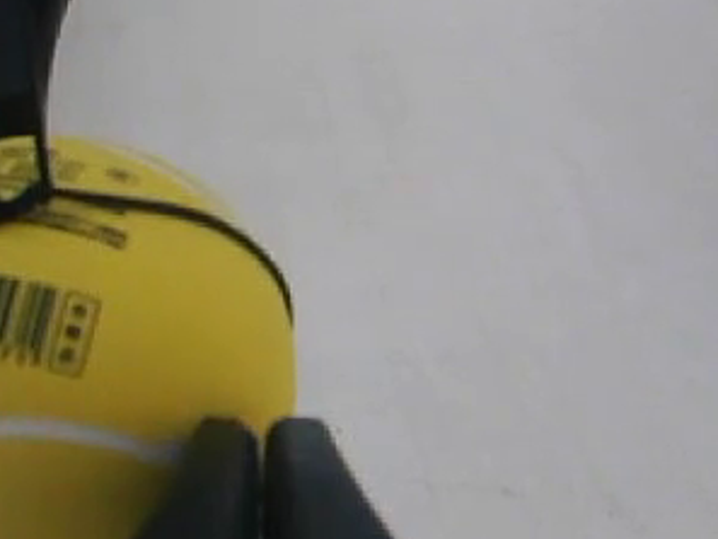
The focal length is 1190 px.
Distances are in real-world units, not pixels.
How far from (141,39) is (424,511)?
12.88 inches

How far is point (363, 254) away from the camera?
0.46 metres

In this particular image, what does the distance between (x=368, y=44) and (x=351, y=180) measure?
12.6 centimetres

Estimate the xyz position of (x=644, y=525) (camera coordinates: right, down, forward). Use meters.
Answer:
(0.082, 0.074, 0.362)

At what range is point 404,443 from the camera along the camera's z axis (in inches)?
15.06

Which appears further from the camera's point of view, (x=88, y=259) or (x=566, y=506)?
(x=566, y=506)

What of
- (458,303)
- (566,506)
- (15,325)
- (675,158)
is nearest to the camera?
(15,325)

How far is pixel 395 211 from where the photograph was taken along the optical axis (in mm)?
483

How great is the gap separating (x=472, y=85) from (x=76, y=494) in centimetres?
47.8

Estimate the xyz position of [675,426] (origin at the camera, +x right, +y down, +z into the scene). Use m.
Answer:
(0.101, 0.050, 0.395)

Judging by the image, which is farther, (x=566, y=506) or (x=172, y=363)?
(x=566, y=506)

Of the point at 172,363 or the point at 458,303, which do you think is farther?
the point at 458,303

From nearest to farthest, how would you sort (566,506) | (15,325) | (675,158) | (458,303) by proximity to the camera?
(15,325) < (566,506) < (458,303) < (675,158)

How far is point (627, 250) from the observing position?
47.0cm

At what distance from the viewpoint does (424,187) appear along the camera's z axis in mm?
499

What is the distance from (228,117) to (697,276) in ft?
0.70

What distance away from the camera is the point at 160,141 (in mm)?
519

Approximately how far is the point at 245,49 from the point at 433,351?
237mm

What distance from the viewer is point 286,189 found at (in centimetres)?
49.2

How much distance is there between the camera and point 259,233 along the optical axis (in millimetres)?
467

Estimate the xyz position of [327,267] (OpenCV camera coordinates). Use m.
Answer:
(-0.012, -0.001, 0.453)

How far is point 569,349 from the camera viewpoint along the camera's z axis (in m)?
0.42

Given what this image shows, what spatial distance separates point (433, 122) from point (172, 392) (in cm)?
43.9
